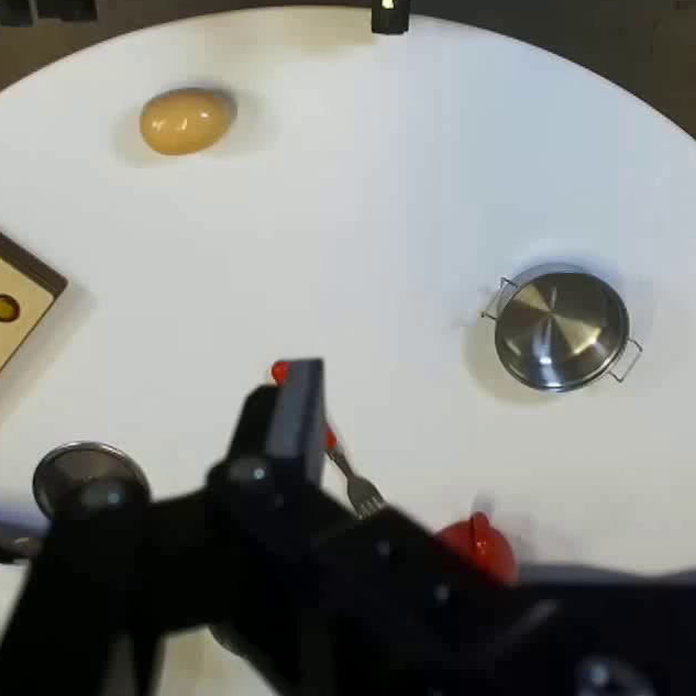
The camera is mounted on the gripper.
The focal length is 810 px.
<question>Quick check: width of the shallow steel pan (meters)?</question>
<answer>0.100 meters</answer>
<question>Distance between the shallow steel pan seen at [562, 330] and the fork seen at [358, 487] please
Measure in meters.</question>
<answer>0.223 meters</answer>
